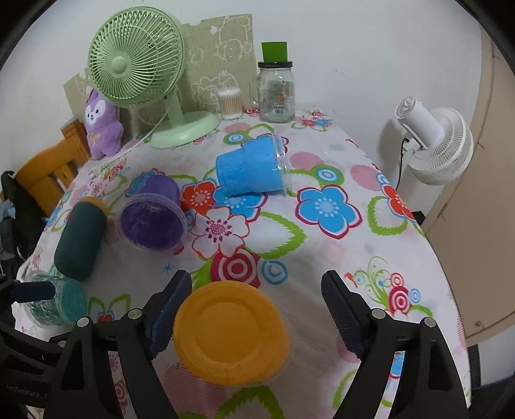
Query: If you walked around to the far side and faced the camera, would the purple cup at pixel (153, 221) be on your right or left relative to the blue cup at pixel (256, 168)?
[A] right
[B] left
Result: [A] right
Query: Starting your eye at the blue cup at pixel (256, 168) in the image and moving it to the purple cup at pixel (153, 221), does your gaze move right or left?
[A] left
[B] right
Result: [A] left
